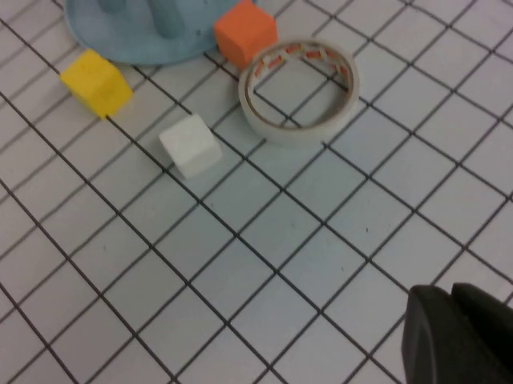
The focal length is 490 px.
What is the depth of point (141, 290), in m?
0.342
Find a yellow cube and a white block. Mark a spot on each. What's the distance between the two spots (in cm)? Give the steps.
Yellow cube: pixel (97, 83), depth ≈ 37.8 cm
White block: pixel (193, 148), depth ≈ 35.2 cm
Gap in the image plane ≈ 9.3 cm
Depth gap = 37.8 - 35.2 = 2.6 cm
Total distance = √(gap in the image plane² + depth gap²) = √(9.3² + 2.6²) = 9.7 cm
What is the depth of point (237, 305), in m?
0.329
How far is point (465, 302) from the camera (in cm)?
9.9
